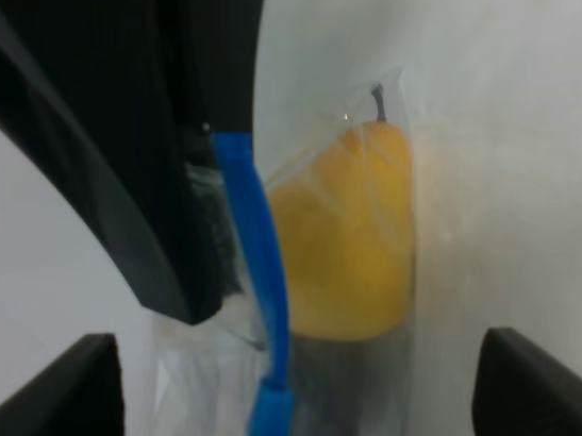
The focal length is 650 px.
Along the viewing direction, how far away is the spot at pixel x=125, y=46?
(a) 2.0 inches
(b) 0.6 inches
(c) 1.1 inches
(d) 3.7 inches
d
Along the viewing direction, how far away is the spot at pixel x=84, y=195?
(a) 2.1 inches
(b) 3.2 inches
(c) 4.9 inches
c
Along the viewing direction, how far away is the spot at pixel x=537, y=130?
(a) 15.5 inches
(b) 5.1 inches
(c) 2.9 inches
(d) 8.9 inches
d
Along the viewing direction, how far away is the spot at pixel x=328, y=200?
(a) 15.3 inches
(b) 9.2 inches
b
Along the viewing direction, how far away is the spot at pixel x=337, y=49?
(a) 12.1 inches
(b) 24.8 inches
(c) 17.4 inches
a
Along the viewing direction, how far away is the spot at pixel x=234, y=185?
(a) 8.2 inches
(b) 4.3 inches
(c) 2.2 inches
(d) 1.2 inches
b
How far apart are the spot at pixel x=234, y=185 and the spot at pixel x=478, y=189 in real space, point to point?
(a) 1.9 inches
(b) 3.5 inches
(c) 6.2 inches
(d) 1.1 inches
c
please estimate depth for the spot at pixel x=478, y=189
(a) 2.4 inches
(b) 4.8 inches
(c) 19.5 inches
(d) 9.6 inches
d
